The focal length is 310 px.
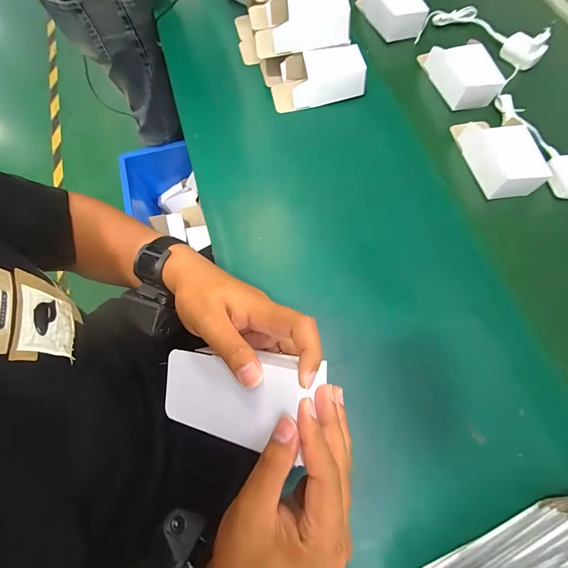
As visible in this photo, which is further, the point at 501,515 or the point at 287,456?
the point at 501,515

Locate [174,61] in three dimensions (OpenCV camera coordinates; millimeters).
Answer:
(-204, -412, 570)

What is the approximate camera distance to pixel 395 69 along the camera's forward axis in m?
0.570

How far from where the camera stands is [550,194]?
44.3 cm

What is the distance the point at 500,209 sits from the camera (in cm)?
47.2

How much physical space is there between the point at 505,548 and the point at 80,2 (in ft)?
3.262

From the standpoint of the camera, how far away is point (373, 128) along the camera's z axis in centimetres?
51.8

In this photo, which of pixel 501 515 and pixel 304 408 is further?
pixel 501 515

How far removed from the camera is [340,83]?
0.482m

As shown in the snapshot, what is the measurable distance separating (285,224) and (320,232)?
0.065 metres

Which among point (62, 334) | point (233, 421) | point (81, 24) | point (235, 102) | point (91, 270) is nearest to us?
point (233, 421)

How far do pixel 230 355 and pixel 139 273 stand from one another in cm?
13.4

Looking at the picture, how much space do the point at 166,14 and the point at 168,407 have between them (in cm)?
68.6

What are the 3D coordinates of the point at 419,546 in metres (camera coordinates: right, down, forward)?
(0.130, 0.252, 0.296)

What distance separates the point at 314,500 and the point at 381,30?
726 mm

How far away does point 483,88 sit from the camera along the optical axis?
46.7 cm

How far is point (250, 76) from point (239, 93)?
0.045 metres

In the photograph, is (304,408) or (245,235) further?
(245,235)

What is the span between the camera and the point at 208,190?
54.8 cm

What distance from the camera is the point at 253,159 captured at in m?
0.538

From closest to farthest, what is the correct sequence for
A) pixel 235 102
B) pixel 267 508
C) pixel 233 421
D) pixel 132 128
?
pixel 267 508 → pixel 233 421 → pixel 235 102 → pixel 132 128

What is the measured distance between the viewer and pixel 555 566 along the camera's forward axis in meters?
0.230

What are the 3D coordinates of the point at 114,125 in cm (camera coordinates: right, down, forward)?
(-108.1, -101.3, 196.9)
